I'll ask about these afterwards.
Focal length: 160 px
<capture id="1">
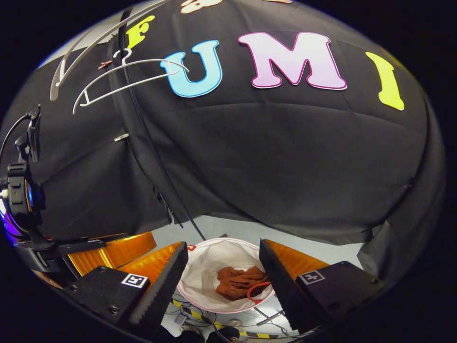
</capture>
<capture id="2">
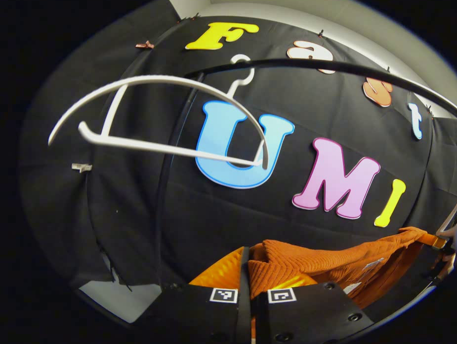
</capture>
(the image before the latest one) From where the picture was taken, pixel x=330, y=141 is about 0.445 m away.
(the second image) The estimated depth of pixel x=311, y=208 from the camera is 0.504 m.
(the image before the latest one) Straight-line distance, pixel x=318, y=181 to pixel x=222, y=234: 0.686 m.
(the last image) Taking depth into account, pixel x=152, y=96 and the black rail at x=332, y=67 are 0.661 m apart.
